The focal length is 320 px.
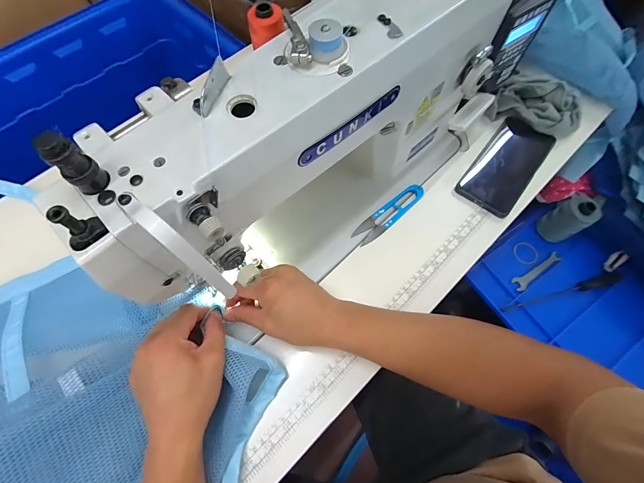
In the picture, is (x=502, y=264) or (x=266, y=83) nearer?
(x=266, y=83)

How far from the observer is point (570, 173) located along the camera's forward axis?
703mm

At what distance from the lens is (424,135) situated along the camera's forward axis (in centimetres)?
42.8

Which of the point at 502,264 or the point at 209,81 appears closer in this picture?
the point at 209,81

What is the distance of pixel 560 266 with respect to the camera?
2.488 feet

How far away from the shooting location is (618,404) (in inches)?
9.94

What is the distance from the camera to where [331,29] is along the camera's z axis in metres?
0.236

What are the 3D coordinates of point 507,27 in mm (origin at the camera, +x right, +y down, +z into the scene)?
(200, -231, 347)

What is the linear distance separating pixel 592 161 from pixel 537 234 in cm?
18.8

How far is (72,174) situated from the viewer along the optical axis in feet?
0.614

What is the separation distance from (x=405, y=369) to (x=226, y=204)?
0.237 meters

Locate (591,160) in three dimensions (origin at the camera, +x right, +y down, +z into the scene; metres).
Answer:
(0.581, -0.174, 0.692)

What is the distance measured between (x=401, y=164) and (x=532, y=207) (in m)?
0.448

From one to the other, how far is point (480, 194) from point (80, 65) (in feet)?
3.745

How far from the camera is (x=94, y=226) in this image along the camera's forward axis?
0.192m

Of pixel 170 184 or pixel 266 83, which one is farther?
pixel 266 83

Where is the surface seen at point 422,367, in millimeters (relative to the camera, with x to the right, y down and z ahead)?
(100, 125, 318)

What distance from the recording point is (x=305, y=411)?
0.347m

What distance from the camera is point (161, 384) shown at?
28.0 centimetres

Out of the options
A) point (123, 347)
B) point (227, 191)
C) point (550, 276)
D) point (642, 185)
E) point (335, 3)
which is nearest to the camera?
point (227, 191)

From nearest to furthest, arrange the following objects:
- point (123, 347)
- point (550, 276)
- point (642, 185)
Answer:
point (123, 347) → point (642, 185) → point (550, 276)

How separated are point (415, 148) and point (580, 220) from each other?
1.470 ft

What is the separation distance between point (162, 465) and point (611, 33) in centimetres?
116.1
